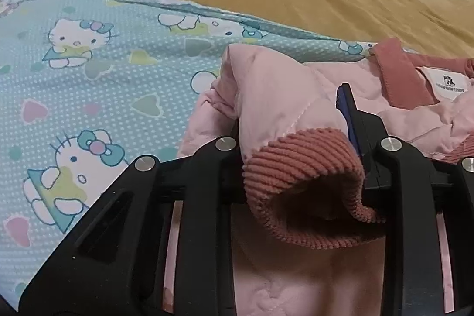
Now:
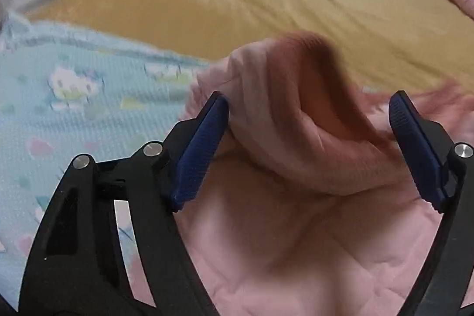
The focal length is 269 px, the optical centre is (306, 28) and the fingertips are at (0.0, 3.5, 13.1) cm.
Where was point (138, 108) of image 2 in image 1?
[149, 62]
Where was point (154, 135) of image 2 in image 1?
[166, 94]
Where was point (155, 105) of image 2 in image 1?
[169, 59]
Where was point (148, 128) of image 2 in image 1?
[159, 85]
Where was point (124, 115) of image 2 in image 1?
[133, 71]
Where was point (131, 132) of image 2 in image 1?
[139, 91]
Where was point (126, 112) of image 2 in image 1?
[135, 67]
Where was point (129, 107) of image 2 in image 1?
[138, 61]
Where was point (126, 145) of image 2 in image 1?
[133, 106]
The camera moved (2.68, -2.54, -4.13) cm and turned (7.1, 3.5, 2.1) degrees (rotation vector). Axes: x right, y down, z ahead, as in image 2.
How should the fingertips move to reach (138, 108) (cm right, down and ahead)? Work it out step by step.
In image 1: (149, 62)
Lens distortion: too large to triangulate
Estimated depth ≈ 27.6 cm
Right of the camera ≈ -20.9 cm
Down from the camera ≈ 9.8 cm
Offset = (right, down, depth) - fingertips = (-20.9, 9.8, 27.6) - (0.0, 3.5, 13.1) = (-20.9, 6.3, 14.5) cm
Between the fingers? no
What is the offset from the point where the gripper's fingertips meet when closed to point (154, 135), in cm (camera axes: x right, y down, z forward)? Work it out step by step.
In image 1: (166, 94)
Lens distortion: too large to triangulate
Estimated depth ≈ 25.6 cm
Right of the camera ≈ -17.6 cm
Down from the camera ≈ 12.3 cm
Offset = (right, down, depth) - fingertips = (-17.6, 12.3, 25.6) - (0.0, 3.5, 13.1) = (-17.6, 8.8, 12.5) cm
Between the fingers? no
